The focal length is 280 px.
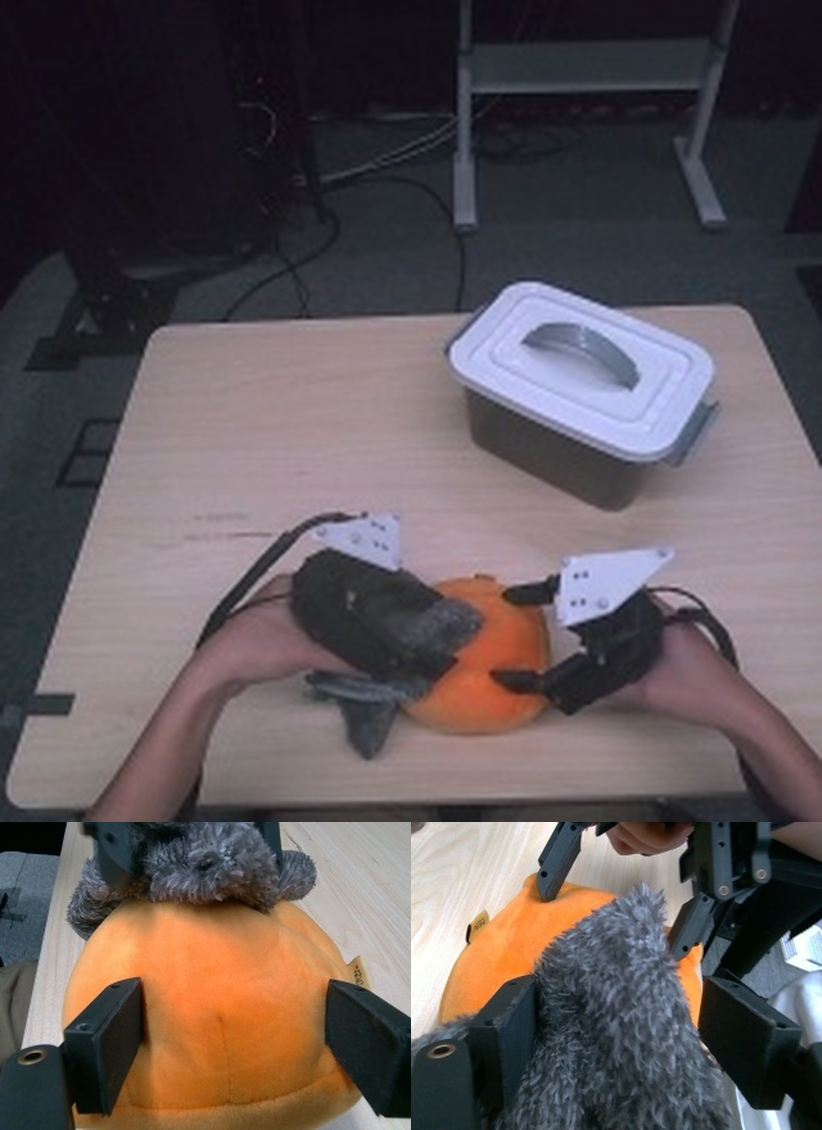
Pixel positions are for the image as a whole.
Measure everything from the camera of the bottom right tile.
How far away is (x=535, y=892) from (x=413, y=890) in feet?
0.443

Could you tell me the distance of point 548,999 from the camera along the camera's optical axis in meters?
0.090

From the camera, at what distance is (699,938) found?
0.474ft

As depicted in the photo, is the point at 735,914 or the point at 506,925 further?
the point at 735,914

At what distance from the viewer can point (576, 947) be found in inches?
3.44

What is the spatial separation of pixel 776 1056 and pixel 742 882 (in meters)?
0.106

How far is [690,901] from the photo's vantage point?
5.79 inches

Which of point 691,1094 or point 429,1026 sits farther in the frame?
point 429,1026

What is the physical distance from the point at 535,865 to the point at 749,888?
0.645 ft

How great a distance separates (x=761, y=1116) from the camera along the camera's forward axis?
0.261m

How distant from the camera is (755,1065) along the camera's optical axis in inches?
2.97

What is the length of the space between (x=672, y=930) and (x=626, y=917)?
72mm

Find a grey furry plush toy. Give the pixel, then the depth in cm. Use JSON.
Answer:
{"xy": [611, 1015], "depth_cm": 7.7}

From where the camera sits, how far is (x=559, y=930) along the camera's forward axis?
0.132 metres

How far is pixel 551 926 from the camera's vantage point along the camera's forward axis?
0.132 m

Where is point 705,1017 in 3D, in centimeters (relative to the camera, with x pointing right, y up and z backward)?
(3.1, -1.5, -10.0)

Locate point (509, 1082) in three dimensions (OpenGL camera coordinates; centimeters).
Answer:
(-2.7, -2.6, -6.7)

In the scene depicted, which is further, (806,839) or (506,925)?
(806,839)
